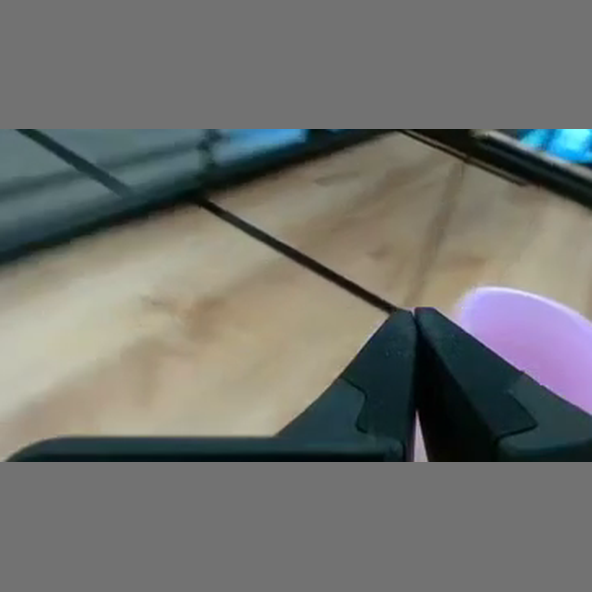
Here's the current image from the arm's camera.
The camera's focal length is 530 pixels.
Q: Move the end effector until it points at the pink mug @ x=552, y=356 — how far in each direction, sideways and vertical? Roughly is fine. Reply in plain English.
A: Correction is 0.09 meters to the right and 0.10 meters down.
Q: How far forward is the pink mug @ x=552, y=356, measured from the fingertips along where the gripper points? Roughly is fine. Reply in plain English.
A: Close to 0.15 meters.
